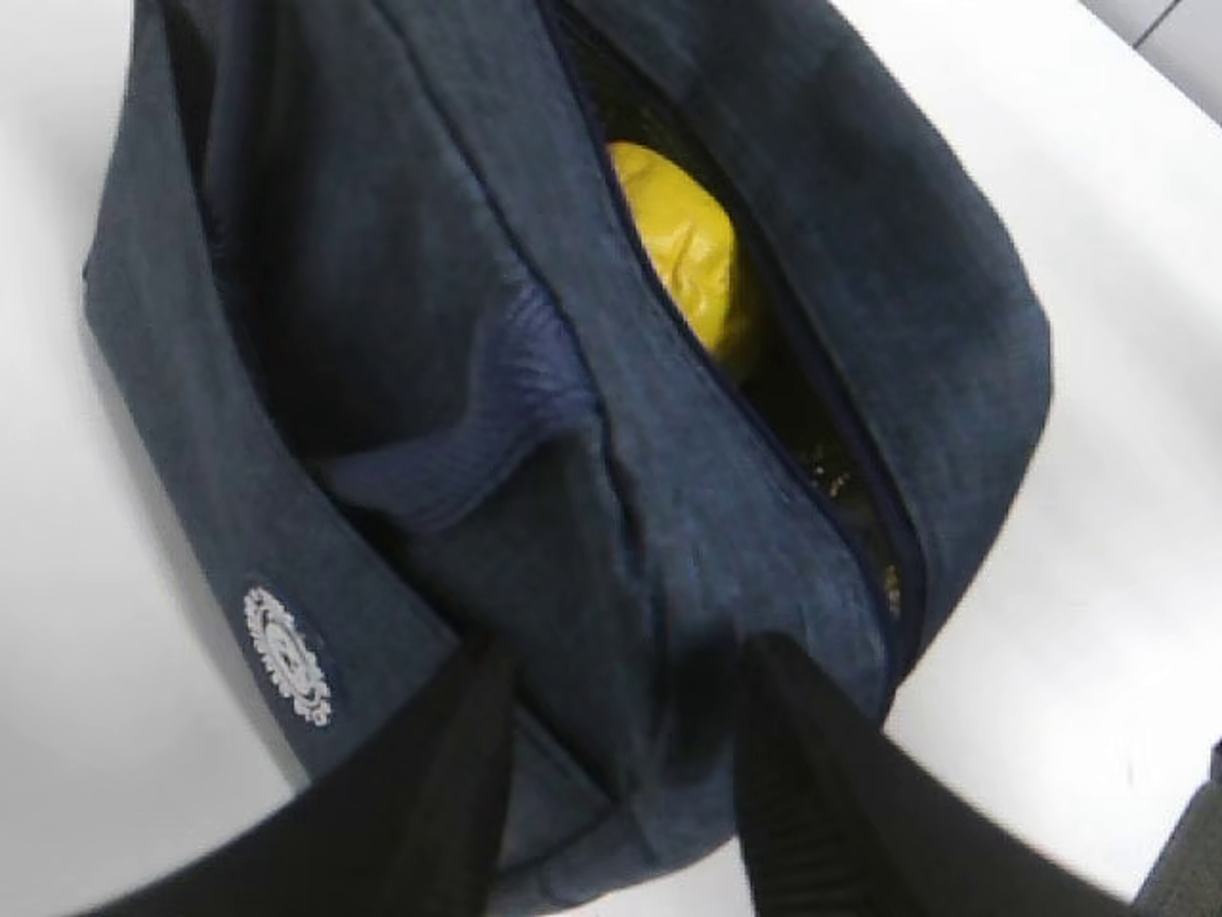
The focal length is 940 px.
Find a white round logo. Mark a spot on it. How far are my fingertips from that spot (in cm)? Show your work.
Where the fingertips would meet: pixel (631, 705), depth ≈ 12.0 cm
White round logo: pixel (289, 656), depth ≈ 20.1 cm
Ahead = object depth − fingertip depth = 20.1 − 12.0 = 8.1 cm
Right of the fingertips ≈ -7.1 cm
Down from the fingertips ≈ 1.3 cm
Distance = √(ahead² + right² + down²) = √(8.1² + (-7.1)² + 1.3²) = 10.8 cm
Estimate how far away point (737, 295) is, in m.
0.22
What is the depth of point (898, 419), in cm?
17.7
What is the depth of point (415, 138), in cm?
13.9
